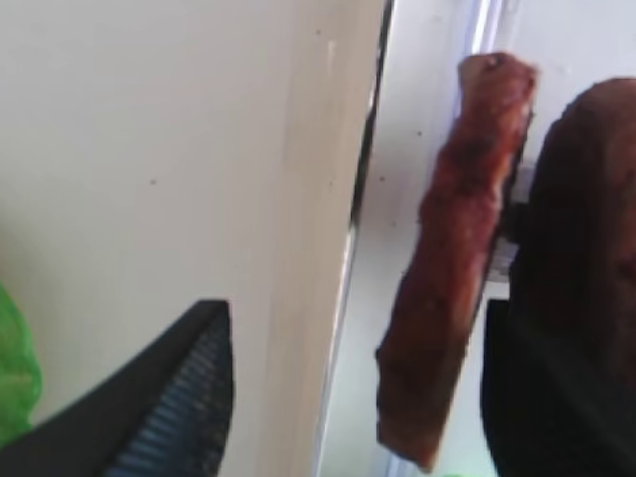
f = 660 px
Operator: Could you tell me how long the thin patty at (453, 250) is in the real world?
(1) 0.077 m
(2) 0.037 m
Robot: 1
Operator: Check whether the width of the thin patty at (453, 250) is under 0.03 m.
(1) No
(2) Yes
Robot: 2
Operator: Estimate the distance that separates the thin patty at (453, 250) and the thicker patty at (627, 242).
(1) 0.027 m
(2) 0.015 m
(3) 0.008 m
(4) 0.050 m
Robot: 1
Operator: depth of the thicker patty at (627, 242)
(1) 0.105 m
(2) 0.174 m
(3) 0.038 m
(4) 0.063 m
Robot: 1
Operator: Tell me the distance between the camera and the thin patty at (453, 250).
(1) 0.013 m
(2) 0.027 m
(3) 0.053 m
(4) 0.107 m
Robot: 4
